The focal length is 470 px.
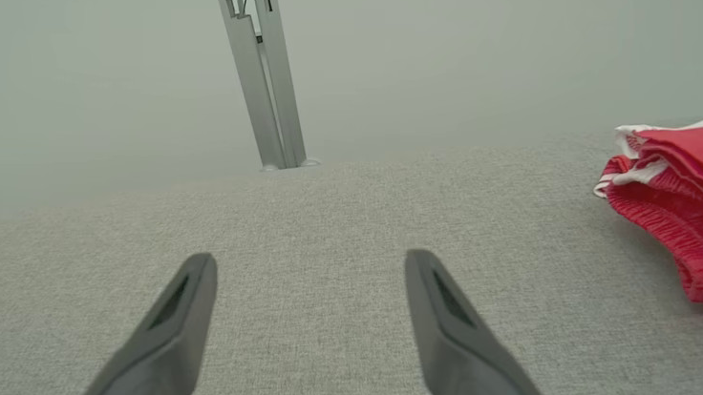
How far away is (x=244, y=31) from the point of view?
2.200ft

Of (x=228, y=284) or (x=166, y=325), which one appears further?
(x=228, y=284)

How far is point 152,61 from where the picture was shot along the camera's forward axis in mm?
689

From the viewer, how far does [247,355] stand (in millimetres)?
244

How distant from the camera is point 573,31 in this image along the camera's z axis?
67.4 centimetres

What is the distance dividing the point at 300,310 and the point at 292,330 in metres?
0.015

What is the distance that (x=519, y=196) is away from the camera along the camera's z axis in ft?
1.161

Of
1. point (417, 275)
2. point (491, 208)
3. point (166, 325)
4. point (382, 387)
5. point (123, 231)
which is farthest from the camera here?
point (123, 231)

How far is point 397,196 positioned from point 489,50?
0.399 m

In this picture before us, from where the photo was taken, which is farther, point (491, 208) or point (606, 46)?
point (606, 46)

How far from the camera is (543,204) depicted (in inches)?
13.42

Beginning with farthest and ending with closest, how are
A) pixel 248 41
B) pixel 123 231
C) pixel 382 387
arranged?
pixel 248 41 > pixel 123 231 > pixel 382 387

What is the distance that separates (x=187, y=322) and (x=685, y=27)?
0.786 m

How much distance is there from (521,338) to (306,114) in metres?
0.552

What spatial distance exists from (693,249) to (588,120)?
539mm

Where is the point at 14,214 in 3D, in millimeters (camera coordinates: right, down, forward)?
(-349, 16, 450)

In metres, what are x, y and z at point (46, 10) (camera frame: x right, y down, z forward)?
(-0.444, -0.275, 0.651)

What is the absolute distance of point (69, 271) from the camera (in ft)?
1.083

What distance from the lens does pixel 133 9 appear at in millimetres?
652

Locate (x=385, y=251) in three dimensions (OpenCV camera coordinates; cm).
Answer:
(2.1, 3.5, 30.8)

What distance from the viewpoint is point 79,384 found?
237mm

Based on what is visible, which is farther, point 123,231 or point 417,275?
point 123,231
